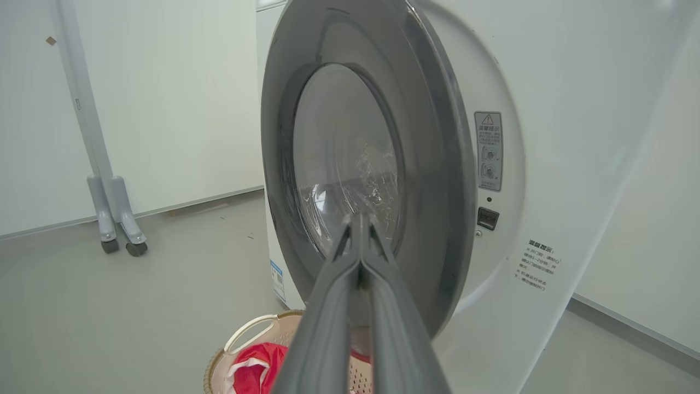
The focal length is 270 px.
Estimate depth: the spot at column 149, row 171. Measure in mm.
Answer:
1232
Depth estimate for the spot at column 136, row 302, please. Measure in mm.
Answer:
824
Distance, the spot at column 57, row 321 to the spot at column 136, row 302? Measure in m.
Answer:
0.203
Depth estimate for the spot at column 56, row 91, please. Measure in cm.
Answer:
100.0
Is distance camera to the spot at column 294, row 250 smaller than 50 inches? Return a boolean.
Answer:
True
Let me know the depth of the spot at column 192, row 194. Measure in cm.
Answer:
138.6
